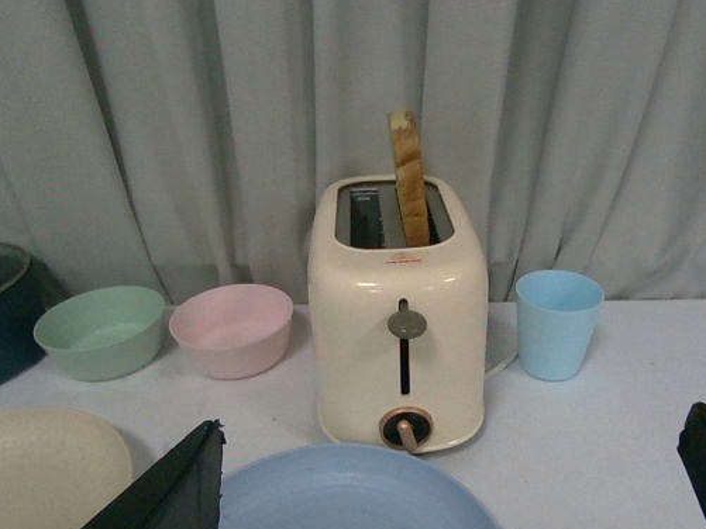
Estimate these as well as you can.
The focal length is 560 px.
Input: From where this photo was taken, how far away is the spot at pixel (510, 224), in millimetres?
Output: Approximately 568 millimetres.
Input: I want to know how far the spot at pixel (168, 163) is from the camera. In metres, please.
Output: It's 0.554 metres away.
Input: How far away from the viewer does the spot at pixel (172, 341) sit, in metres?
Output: It's 0.590 metres away.
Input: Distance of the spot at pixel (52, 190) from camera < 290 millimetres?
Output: No
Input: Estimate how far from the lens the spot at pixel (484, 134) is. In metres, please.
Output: Estimated at 0.507 metres.
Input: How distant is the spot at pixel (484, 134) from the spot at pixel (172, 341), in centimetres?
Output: I'd say 37.3 centimetres.
